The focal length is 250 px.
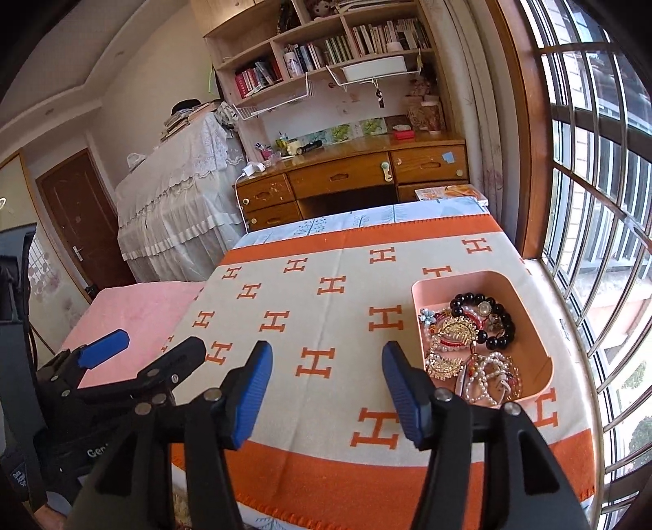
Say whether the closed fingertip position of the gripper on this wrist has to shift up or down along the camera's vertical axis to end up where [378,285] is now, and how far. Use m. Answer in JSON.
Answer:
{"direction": "up", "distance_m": 0.030}

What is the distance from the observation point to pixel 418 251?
0.421m

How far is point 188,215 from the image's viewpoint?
132.3 centimetres

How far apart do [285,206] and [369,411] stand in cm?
117.3

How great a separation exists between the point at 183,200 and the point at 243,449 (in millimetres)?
1496

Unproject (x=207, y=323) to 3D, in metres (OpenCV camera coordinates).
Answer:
(-0.230, 0.082, 0.437)

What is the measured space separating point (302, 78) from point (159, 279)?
1799 millimetres

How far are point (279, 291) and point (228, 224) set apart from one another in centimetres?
109.7

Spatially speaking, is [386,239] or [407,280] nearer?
[407,280]

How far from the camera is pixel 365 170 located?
102.6 centimetres

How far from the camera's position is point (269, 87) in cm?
104.7

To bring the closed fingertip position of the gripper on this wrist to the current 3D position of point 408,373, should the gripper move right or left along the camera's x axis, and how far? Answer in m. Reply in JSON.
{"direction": "right", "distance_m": 0.031}

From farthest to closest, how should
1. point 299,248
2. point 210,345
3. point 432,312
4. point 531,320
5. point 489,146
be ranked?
point 489,146
point 299,248
point 210,345
point 432,312
point 531,320

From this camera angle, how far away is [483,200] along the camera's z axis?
2.307 ft

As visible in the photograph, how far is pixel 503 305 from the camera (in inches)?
10.25

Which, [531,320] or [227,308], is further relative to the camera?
[227,308]

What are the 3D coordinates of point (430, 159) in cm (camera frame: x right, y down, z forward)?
(43.8, -51.7, 90.4)

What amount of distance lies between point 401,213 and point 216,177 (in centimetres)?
118.2

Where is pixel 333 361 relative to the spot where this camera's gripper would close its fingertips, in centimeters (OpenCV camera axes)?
(0.6, 6.3, 17.0)

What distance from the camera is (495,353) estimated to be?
20.6cm

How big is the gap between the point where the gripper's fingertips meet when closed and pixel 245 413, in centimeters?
6.2

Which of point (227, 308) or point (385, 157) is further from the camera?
point (385, 157)

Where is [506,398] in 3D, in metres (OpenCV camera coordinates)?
(0.175, 0.114, 0.176)

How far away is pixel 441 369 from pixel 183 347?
235 millimetres

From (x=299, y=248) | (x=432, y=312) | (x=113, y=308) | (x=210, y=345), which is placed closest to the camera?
(x=432, y=312)

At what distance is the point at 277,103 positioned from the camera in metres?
1.292

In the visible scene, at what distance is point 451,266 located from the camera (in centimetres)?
36.5
